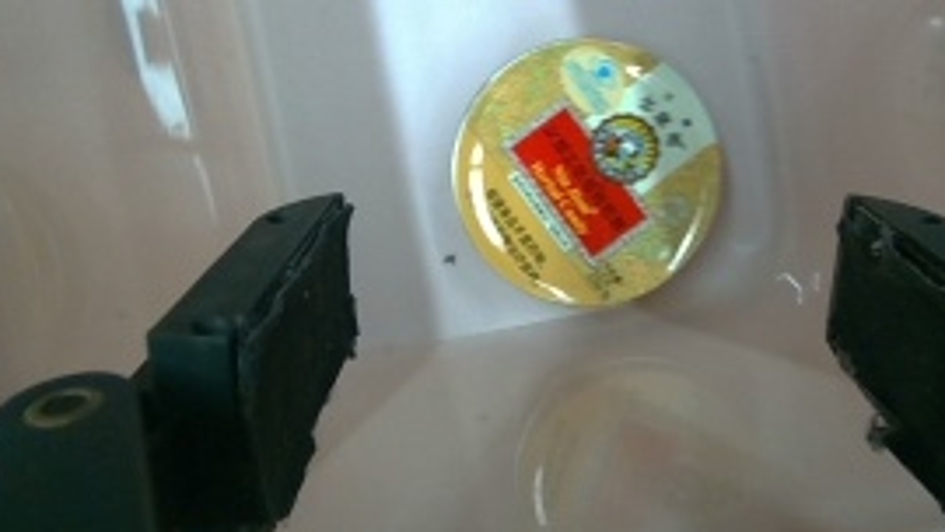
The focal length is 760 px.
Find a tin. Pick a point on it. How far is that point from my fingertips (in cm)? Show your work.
Where the fingertips would meet: pixel (583, 239), depth ≈ 11.2 cm
Tin: pixel (589, 169), depth ≈ 19.6 cm
Forward = object depth − fingertip depth = 19.6 − 11.2 = 8.4 cm
Right of the fingertips ≈ 0.8 cm
Down from the fingertips ≈ -1.3 cm
Total distance = √(forward² + right² + down²) = √(8.4² + 0.8² + (-1.3)²) = 8.5 cm
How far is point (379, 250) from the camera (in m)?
0.220
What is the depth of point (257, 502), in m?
0.072
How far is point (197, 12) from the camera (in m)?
0.213
